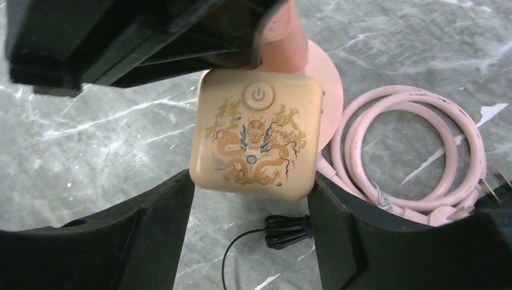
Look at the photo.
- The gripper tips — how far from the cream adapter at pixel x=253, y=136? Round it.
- 4 cm.
